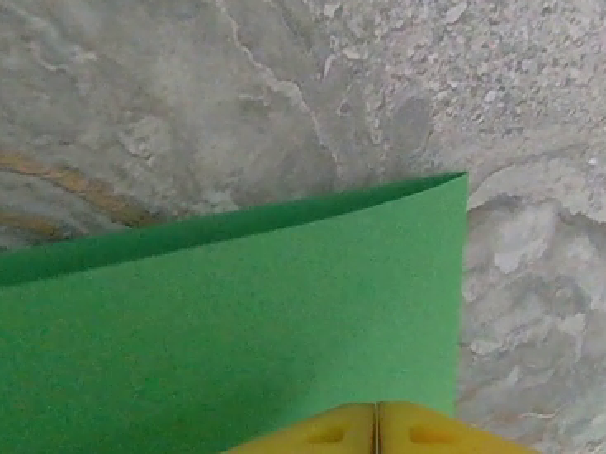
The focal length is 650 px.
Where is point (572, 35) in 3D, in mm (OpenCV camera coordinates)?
(62, -44, 141)

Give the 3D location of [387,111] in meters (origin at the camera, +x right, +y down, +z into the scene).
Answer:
(0.015, -0.021, 0.114)

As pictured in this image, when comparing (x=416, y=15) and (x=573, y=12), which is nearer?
(x=416, y=15)

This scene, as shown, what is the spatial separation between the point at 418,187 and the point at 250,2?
0.048 m

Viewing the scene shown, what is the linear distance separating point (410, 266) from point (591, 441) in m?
0.127

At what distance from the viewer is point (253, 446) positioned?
79mm

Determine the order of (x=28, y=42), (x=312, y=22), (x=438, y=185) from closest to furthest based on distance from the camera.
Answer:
1. (x=28, y=42)
2. (x=312, y=22)
3. (x=438, y=185)

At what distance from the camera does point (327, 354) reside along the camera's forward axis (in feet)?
0.362

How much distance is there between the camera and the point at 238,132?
0.097 m

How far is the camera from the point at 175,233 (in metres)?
0.094

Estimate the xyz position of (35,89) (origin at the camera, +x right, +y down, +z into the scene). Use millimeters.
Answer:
(-32, -16, 79)

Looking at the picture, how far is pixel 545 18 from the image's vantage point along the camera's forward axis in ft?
0.439

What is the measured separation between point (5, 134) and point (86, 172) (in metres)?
0.011

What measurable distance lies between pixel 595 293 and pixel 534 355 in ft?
0.099

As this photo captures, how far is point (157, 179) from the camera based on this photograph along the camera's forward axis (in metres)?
0.092

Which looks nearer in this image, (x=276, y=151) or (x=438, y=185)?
(x=276, y=151)

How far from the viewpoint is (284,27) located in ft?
0.318

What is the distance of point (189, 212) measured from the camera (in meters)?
0.096

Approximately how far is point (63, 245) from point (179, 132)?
2.1cm

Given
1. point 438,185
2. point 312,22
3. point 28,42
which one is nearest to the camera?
point 28,42

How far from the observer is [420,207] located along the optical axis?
11.9 centimetres

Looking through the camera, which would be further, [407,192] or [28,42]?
[407,192]

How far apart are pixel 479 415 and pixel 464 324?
0.029 m
